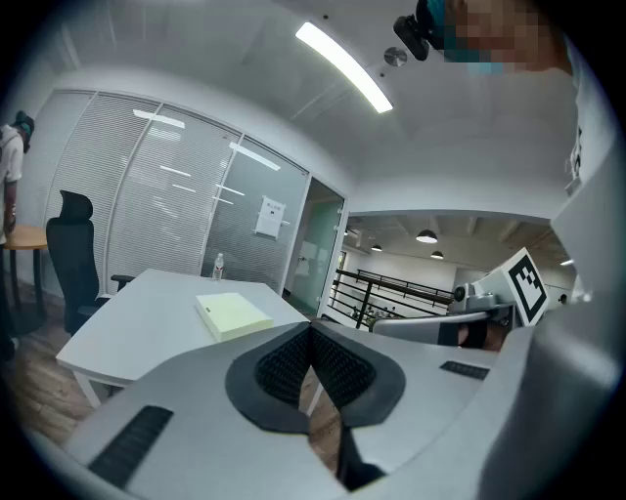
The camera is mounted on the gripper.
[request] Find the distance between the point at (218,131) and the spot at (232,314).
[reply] As the crow flies, the point at (218,131) to the spot at (232,314) is 1.95 m.
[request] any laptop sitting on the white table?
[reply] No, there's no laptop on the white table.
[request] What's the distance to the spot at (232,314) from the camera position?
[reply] Along the camera's viewing axis, the spot at (232,314) is 0.54 m out.
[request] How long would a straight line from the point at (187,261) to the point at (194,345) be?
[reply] A straight line from the point at (187,261) to the point at (194,345) would be 1.34 m long.
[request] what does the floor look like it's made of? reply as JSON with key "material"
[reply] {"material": "wood"}
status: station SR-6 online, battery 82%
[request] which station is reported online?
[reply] Station SR-6 is reported online.
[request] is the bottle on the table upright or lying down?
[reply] The bottle is standing upright.
